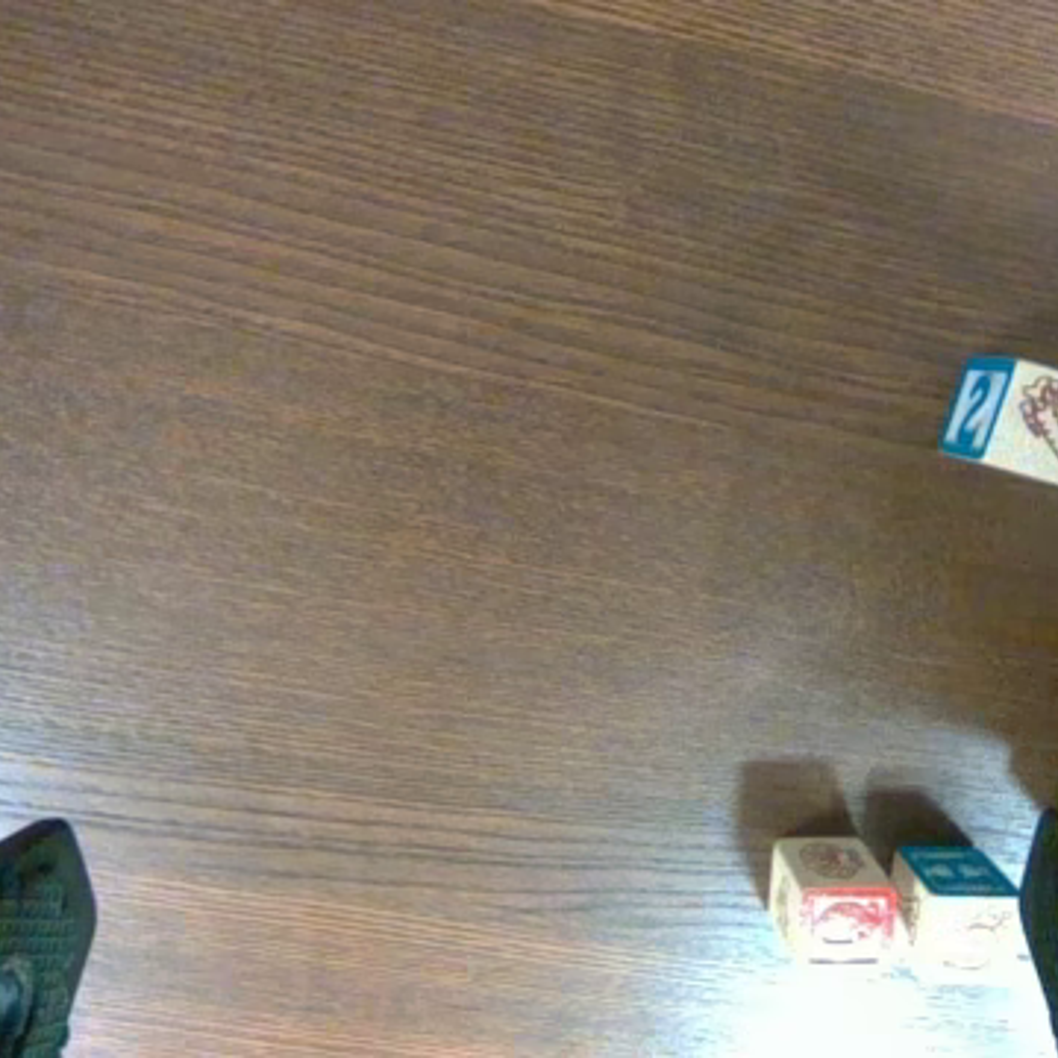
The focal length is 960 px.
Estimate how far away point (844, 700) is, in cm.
30.9
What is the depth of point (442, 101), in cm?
26.8
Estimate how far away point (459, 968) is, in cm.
31.9
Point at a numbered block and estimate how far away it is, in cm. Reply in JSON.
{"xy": [1027, 412], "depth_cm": 26.3}
